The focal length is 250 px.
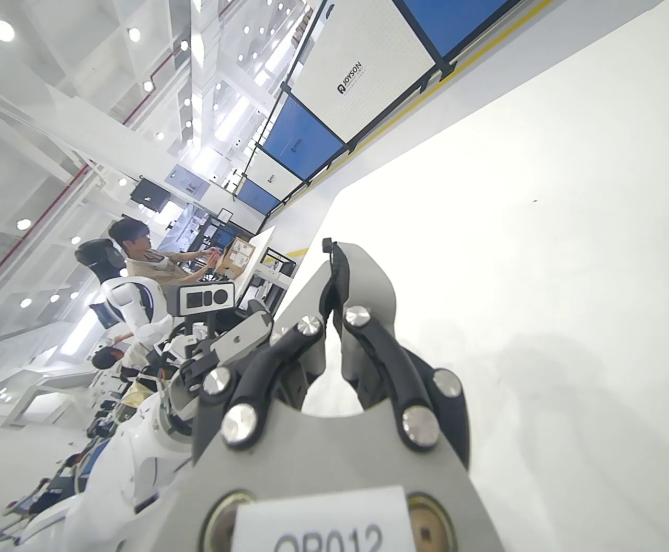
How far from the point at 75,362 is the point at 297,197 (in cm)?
561.9

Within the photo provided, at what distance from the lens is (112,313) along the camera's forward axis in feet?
4.37

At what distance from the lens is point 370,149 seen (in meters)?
2.52

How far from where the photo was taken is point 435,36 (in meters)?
1.85

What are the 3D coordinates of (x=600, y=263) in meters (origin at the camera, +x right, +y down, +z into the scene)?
(0.202, 0.000, 0.181)

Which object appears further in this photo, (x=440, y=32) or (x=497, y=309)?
(x=440, y=32)

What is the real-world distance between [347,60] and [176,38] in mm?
5251

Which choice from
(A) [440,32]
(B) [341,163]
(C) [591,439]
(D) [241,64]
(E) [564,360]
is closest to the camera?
(C) [591,439]

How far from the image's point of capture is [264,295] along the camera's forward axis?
242.0cm

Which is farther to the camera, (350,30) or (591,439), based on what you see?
(350,30)

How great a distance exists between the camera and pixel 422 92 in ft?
7.18

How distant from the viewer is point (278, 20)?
4762 millimetres

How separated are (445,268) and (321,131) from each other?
10.503 feet

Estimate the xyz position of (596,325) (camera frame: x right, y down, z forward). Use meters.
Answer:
(0.182, 0.044, 0.166)

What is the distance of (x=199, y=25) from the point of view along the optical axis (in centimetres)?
446.7

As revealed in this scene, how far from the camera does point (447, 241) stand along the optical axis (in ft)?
1.01

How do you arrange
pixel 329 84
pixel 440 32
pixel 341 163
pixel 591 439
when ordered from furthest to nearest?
1. pixel 341 163
2. pixel 329 84
3. pixel 440 32
4. pixel 591 439

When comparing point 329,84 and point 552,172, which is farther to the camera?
point 329,84

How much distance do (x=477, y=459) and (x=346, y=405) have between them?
6.34 inches

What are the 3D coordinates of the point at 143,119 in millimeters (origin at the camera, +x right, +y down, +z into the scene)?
(-4242, -3129, 5061)

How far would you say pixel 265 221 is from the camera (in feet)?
16.43

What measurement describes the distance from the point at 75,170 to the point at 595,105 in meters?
7.25

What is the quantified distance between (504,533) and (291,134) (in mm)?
3670
